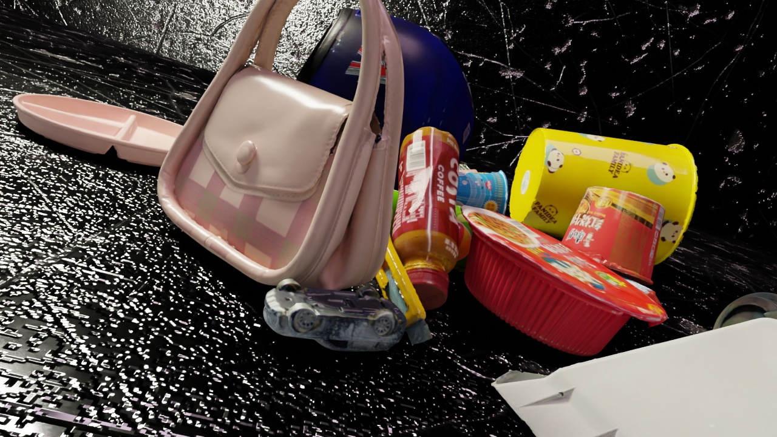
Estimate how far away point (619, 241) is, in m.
0.740
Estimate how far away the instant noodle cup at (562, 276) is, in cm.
50.1
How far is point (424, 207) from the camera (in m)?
0.463
